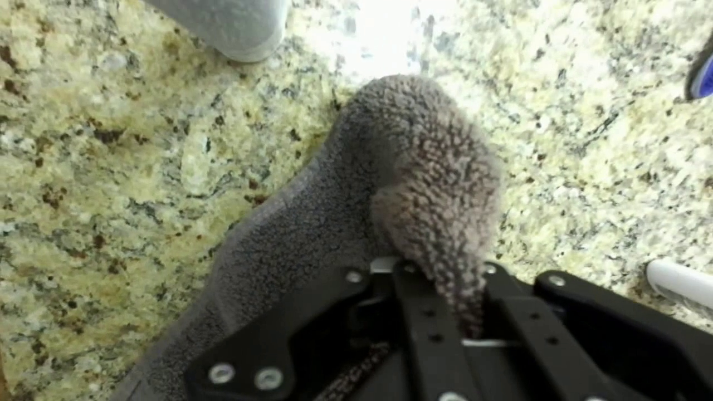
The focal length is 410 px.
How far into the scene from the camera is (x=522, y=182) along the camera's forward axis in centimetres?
24.3

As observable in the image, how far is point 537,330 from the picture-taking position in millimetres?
90

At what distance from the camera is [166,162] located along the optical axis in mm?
205

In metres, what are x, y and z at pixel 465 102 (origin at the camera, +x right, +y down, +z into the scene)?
(0.060, -0.055, 0.225)

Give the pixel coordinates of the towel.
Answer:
[295, 245]

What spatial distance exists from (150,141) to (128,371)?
127 mm

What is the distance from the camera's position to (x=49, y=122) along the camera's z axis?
192mm

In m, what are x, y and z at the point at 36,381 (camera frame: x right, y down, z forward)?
(-0.173, 0.097, 0.222)

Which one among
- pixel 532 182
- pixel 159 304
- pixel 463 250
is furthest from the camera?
pixel 532 182

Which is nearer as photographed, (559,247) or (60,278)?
(60,278)

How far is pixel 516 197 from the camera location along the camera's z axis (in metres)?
0.24

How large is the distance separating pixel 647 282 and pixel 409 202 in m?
0.24

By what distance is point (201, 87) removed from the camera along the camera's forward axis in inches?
7.85

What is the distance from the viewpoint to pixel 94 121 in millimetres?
195

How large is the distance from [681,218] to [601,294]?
221mm

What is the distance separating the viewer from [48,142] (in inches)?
7.63

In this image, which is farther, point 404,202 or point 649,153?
point 649,153

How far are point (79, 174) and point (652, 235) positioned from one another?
1.114 ft
